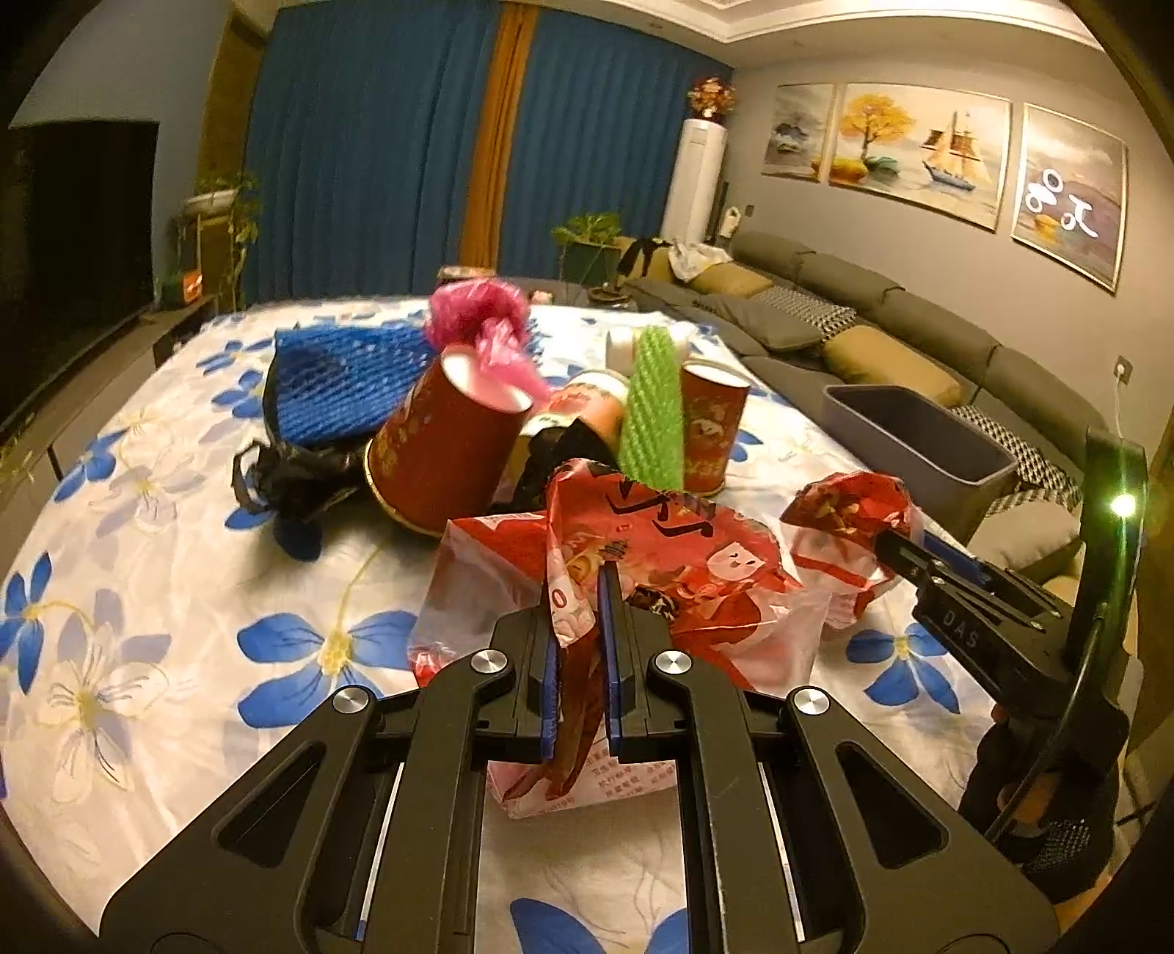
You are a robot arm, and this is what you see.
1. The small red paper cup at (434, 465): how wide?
About 6.3 cm.
